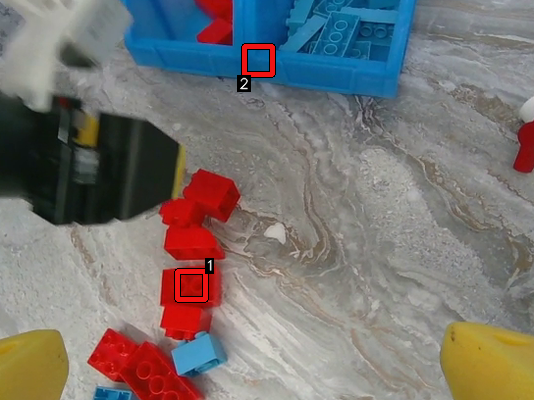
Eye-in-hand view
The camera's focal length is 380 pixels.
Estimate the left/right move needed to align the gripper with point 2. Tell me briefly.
0.9 centimeters right.
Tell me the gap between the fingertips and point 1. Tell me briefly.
Around 23.9 centimeters to point 1.
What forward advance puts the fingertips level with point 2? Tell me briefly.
About 34.3 centimeters, forward only.
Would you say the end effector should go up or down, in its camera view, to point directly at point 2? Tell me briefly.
Shift up, then it points at point 2.
